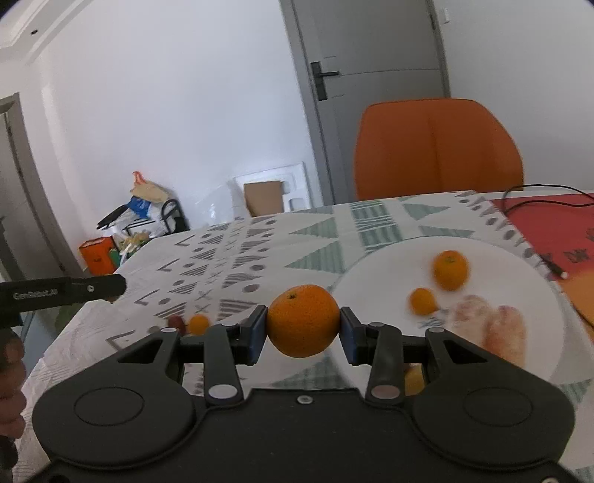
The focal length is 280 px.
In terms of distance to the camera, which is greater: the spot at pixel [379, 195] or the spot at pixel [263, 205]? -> That would be the spot at pixel [263, 205].
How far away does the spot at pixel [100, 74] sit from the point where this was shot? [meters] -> It's roughly 1.32 m from the lens.
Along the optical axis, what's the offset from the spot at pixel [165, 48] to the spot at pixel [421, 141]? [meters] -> About -0.63 m.
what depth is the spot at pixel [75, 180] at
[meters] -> It's roughly 1.75 m from the lens.
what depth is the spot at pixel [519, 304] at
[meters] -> Somewhere near 0.19 m.
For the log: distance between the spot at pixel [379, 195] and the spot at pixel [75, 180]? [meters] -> Just about 2.50 m.
